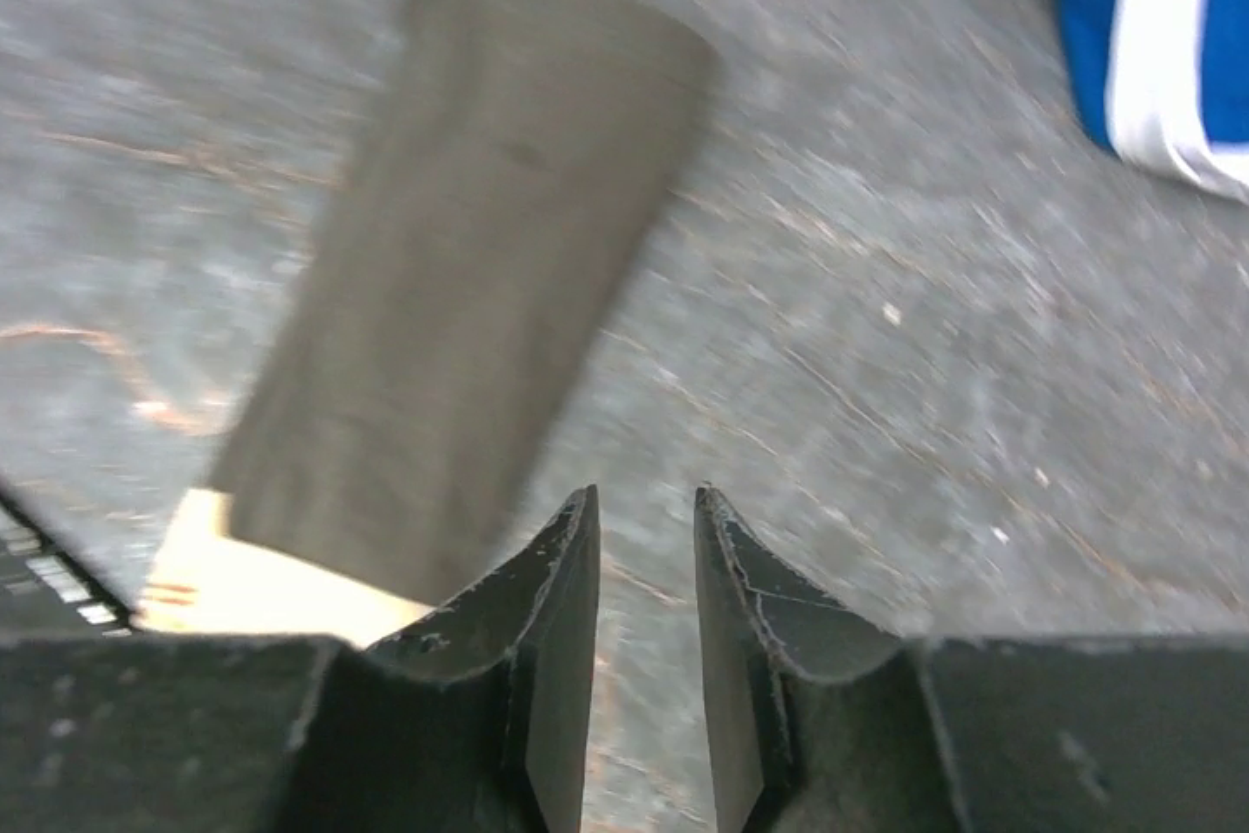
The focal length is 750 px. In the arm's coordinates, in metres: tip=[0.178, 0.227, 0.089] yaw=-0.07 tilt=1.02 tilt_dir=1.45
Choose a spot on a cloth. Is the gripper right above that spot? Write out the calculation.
Cloth: at (1182, 65)
Where the gripper would land: (628, 509)
Gap right in the image ≈ 0.175 m
Gap up in the image ≈ 0.141 m
Image right, in the arm's axes = (cos(yaw), sin(yaw)) = (cos(-0.07), sin(-0.07)) = (0.998, -0.070)
Image up, in the arm's axes = (-sin(yaw), cos(yaw)) = (0.070, 0.998)
Move = gap right * image right + gap up * image up = 0.175 * (0.998, -0.070) + 0.141 * (0.070, 0.998) = (0.185, 0.128) m
Target = tip + move = (0.178, 0.227) + (0.185, 0.128) = (0.363, 0.355) m
Length of the move = sqrt(0.185^2 + 0.128^2) = 0.225 m
Lined up (within 0.02 m)? 0.225 >= 0.02, so no
